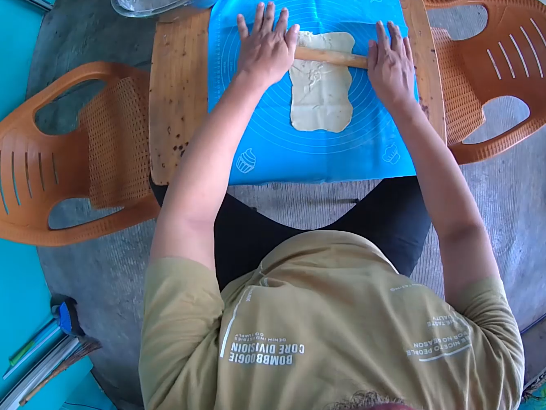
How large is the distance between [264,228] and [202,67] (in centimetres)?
37.2

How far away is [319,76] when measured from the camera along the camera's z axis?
0.399 m

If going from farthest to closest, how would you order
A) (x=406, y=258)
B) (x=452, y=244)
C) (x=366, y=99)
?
1. (x=406, y=258)
2. (x=366, y=99)
3. (x=452, y=244)

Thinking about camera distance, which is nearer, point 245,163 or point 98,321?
point 245,163

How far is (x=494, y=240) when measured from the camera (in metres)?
1.048

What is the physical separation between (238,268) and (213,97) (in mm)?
387

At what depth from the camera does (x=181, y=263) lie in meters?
0.278

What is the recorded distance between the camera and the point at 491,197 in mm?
1002

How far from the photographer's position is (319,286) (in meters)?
0.319

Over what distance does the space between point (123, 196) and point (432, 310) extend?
35.82 inches

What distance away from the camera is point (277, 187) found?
1060 millimetres

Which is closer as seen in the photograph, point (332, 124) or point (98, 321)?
point (332, 124)

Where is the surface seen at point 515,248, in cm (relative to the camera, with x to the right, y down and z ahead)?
(157.5, 31.7, 104.5)

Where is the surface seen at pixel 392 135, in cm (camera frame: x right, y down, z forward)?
(22.2, -12.9, 41.7)

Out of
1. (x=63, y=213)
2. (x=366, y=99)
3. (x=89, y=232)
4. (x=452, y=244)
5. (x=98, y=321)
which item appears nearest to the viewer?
(x=452, y=244)

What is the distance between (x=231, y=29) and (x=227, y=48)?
3.9cm

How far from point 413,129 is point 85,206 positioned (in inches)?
58.79

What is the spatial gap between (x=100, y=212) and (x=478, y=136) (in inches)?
80.48

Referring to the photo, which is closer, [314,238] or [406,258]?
[314,238]

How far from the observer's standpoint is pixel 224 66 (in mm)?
402

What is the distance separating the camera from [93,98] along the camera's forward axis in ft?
2.314

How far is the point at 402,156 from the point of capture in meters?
0.424

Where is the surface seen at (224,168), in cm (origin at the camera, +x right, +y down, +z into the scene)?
(-7.0, -5.2, 35.5)
